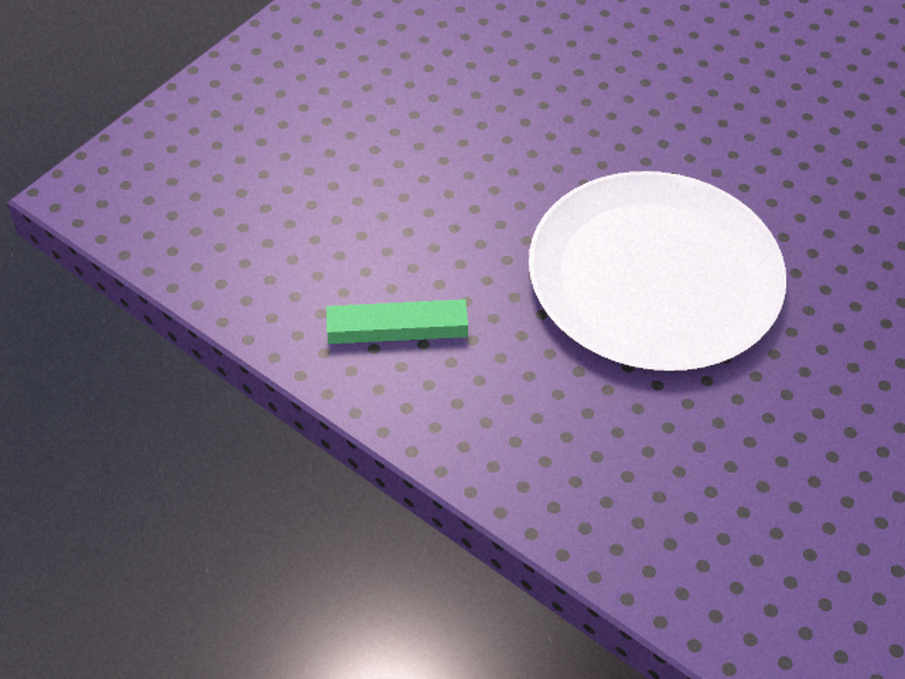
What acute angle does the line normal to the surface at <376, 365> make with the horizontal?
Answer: 90 deg
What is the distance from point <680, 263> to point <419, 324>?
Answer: 142mm
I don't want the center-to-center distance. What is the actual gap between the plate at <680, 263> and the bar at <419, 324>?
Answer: 35mm
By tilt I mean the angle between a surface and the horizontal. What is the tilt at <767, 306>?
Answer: 28 deg
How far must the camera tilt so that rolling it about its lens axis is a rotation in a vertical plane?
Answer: 54 deg
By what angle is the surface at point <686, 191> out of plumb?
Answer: 63 deg
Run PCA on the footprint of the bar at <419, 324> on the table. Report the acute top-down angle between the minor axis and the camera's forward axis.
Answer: 4 deg
